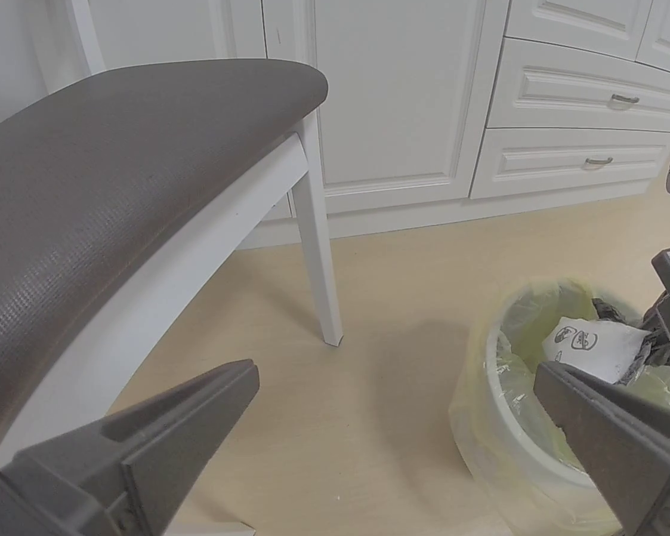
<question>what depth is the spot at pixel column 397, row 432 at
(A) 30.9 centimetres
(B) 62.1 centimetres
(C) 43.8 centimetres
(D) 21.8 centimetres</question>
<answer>C</answer>
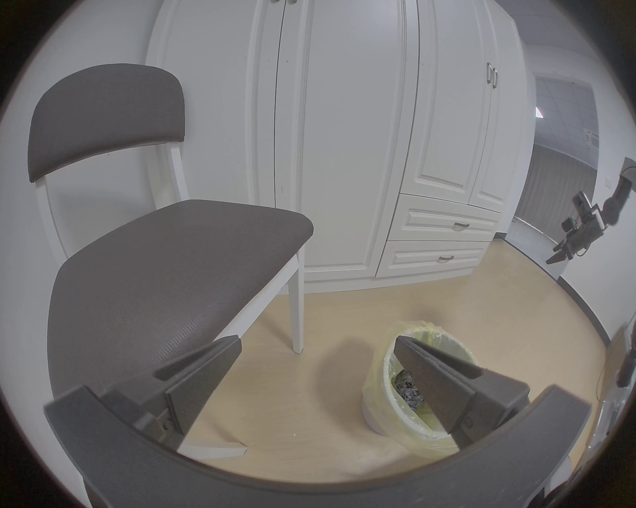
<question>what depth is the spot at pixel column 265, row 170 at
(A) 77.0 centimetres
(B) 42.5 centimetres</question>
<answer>B</answer>
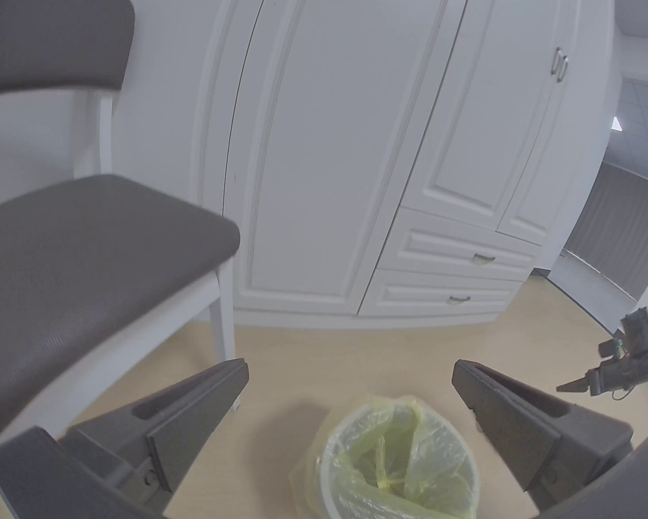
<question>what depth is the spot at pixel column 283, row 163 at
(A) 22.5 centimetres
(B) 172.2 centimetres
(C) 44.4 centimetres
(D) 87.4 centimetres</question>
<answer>C</answer>
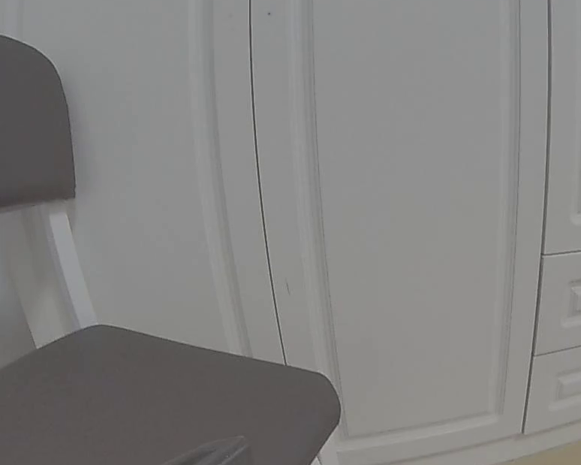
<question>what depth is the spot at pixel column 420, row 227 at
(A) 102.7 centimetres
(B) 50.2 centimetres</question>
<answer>B</answer>
